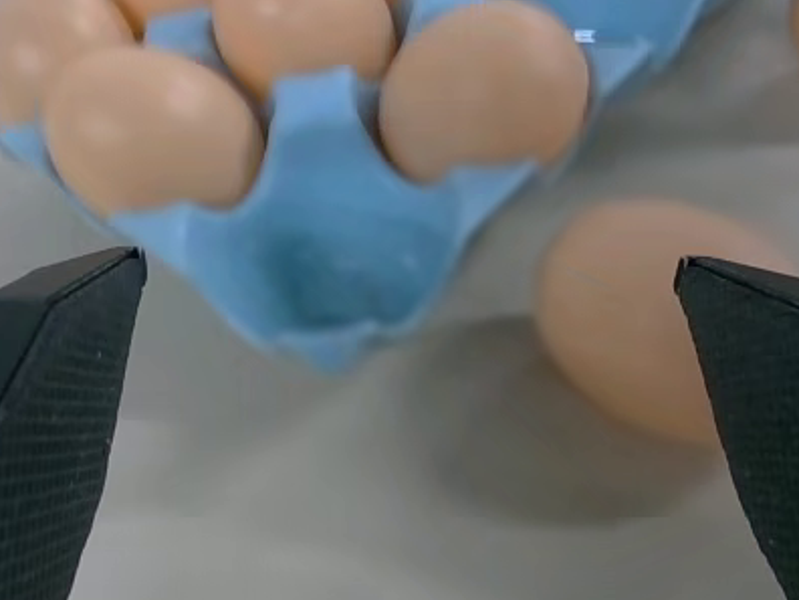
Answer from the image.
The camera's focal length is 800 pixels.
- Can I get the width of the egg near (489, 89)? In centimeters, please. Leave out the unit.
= 4.1
